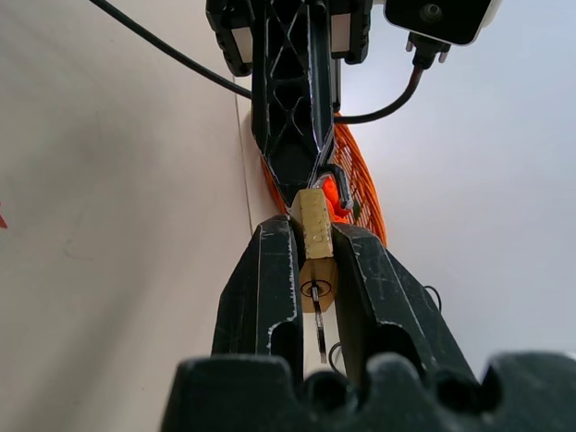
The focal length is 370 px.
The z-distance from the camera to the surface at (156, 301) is 22.9 cm.
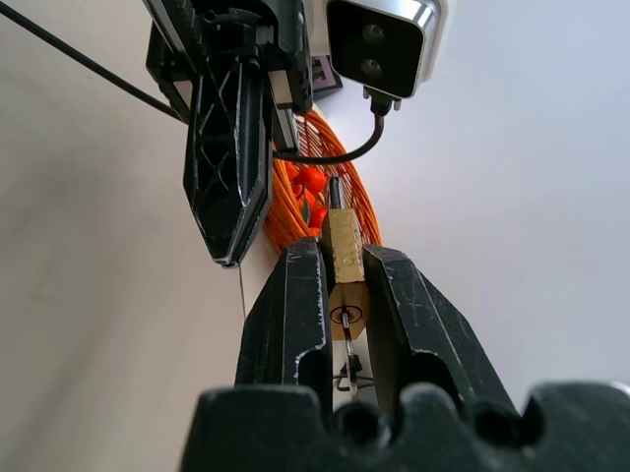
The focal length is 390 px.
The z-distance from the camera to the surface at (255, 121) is 13.4 cm.
